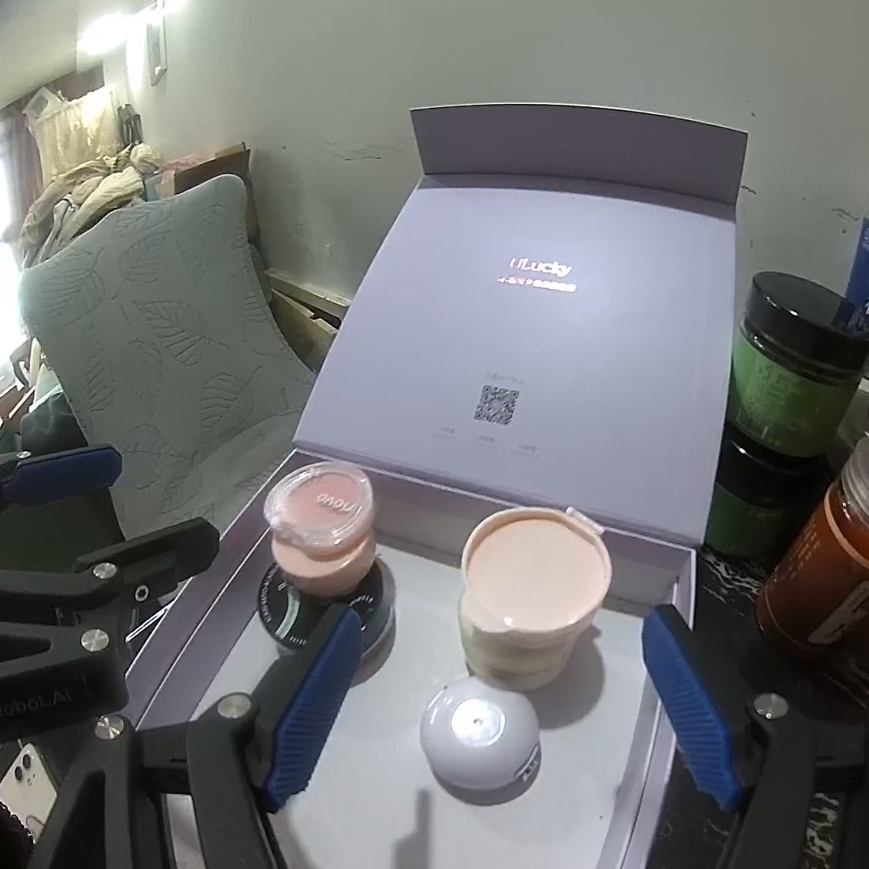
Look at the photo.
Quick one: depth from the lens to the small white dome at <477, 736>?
about 16.6 cm
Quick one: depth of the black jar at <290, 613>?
about 20.6 cm
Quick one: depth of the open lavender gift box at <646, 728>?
about 17.7 cm
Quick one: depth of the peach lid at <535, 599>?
about 17.2 cm
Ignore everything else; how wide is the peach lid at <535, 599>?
about 5.8 cm
